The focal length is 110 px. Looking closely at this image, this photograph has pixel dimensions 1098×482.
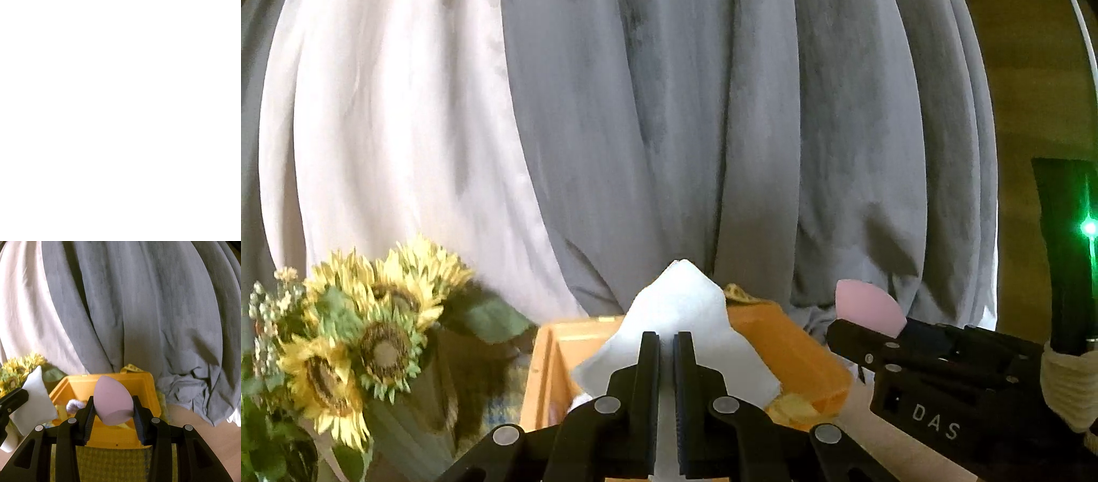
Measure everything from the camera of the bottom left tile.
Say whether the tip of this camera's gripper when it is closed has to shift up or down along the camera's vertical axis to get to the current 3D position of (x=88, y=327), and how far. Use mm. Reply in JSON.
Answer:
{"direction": "up", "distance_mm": 144}

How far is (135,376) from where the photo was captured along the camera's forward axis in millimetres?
353

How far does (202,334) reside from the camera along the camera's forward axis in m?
0.242

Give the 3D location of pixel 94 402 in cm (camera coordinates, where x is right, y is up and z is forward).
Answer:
(-2.4, -3.7, 9.8)

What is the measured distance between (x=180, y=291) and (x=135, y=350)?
22.3cm

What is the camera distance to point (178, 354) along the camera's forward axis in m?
0.348

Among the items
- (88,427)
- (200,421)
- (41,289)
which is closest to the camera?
(88,427)

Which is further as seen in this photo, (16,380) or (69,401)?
(69,401)

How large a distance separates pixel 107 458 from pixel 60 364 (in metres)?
0.377

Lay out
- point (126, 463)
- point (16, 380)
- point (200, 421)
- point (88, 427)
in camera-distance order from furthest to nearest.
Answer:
point (200, 421) → point (16, 380) → point (126, 463) → point (88, 427)

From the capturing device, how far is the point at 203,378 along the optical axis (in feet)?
1.115

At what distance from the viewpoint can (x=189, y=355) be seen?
1.079ft

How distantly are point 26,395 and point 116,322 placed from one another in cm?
29.9

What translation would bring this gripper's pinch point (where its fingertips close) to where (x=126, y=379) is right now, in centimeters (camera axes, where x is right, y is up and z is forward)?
(2.6, -1.3, 23.0)

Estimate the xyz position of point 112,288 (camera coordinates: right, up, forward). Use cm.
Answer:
(-2.0, 21.9, 28.9)

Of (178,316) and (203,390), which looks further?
(203,390)

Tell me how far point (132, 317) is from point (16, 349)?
0.488 meters

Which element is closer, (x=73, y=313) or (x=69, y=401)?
(x=73, y=313)

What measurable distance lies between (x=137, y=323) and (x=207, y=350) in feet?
0.724

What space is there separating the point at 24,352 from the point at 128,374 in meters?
0.452

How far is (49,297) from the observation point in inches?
13.47

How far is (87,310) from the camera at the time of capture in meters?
0.308

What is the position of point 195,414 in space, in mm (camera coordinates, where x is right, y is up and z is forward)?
(278, -187, 320)

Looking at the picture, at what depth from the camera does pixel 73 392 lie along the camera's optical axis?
0.384 metres

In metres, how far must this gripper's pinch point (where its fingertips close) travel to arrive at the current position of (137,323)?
0.230

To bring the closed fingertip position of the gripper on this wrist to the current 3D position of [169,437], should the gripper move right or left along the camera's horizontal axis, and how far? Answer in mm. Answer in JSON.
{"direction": "right", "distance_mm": 38}

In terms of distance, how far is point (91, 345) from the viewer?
0.341 m
